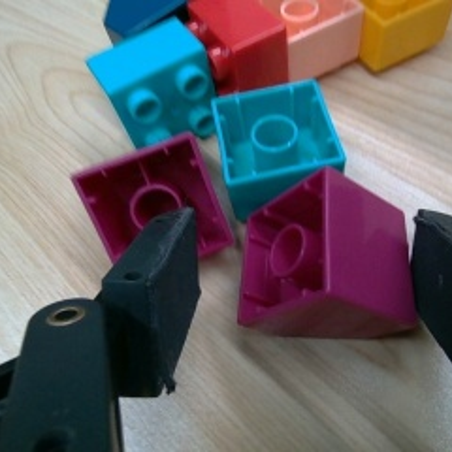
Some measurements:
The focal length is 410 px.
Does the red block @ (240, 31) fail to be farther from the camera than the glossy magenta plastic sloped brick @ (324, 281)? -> no
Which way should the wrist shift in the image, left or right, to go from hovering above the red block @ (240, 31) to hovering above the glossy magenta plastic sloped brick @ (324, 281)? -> right
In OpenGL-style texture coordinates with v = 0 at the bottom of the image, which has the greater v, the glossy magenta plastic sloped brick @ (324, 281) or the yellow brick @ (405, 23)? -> the yellow brick
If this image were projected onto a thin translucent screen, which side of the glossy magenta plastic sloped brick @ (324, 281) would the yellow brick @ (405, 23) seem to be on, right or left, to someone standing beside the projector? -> right
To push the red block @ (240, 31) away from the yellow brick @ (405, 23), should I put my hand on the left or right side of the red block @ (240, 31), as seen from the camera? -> right
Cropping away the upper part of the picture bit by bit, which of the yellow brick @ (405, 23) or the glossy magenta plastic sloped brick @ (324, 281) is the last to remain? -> the glossy magenta plastic sloped brick
